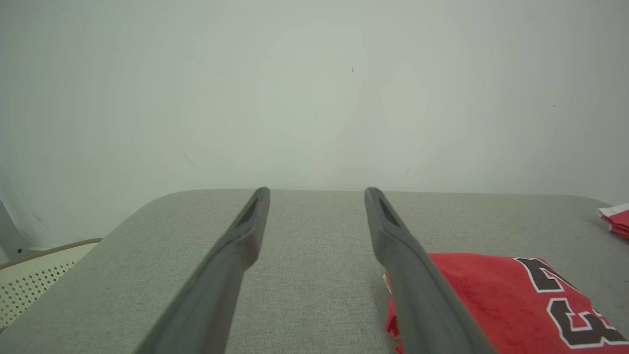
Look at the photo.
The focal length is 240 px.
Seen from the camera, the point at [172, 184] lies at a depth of 61.2 centimetres.
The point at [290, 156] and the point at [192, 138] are 24.0 centimetres apart.
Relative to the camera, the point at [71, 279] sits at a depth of 27.0 centimetres.
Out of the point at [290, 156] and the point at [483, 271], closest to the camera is the point at [483, 271].
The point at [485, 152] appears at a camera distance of 62.4 centimetres.
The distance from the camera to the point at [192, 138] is 57.0 centimetres.
